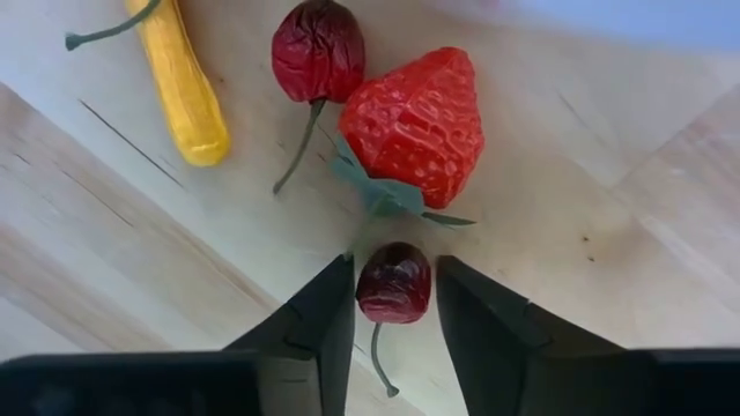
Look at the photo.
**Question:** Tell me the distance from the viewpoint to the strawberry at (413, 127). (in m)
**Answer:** The camera is 0.069 m from the strawberry at (413, 127).

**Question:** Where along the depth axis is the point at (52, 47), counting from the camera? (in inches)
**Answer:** Approximately 4.1 in.

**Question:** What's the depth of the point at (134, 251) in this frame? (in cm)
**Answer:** About 12.2 cm from the camera.

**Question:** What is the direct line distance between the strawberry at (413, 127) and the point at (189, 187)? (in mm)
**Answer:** 75 mm or so.

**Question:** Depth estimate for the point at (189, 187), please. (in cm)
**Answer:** 11.2 cm.

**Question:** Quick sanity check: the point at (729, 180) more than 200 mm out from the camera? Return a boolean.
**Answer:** False

